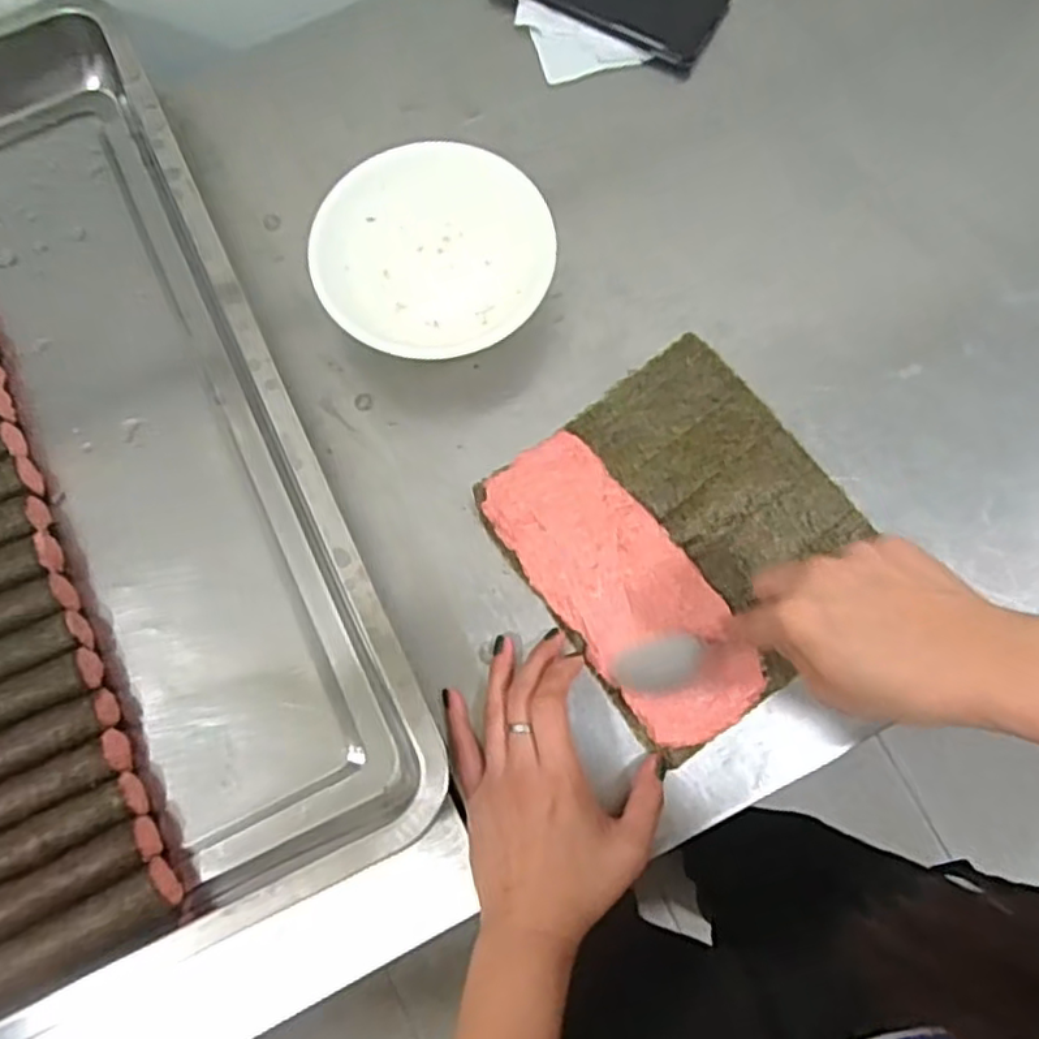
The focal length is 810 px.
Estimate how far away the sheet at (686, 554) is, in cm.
48.1
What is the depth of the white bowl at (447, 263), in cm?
51.1
